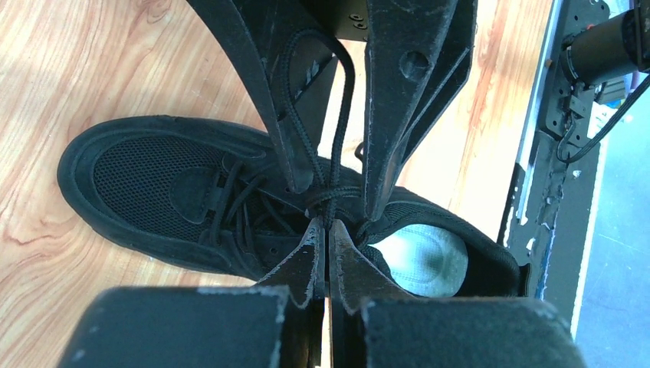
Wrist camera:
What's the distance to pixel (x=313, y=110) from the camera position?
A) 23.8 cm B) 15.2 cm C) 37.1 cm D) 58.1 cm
B) 15.2 cm
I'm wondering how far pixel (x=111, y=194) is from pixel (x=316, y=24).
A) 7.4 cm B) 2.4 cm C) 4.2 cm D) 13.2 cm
D) 13.2 cm
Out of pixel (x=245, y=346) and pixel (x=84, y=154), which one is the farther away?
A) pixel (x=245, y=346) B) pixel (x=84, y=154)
B) pixel (x=84, y=154)
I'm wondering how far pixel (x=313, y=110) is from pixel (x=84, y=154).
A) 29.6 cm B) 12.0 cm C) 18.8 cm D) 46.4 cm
B) 12.0 cm
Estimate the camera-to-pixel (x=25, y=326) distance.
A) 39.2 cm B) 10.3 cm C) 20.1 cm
C) 20.1 cm
